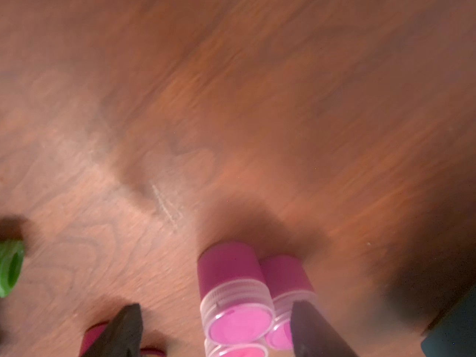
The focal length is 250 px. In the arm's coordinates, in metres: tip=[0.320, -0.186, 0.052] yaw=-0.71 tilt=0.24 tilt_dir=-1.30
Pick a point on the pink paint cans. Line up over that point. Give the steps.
Pink paint cans: pixel (234, 295)
Spot straight below the gripper: (204, 235)
Error right in the image ≈ 0.008 m
Error up in the image ≈ -0.006 m
Image right, in the arm's axes = (cos(yaw), sin(yaw)) = (cos(-0.71), sin(-0.71)) = (0.758, -0.652)
Image up, in the arm's axes = (-sin(yaw), cos(yaw)) = (0.652, 0.758)
Move = error right · image right + error up · image up = 0.008 · (0.758, -0.652) + (-0.006) · (0.652, 0.758) = (0.002, -0.010) m
Target = tip + move = (0.320, -0.186) + (0.002, -0.010) = (0.322, -0.196) m
Distance to move = √(0.002² + (-0.010)²) = 0.010 m
Lined up before the move (within 0.02 m)? 0.010 < 0.02, so yes
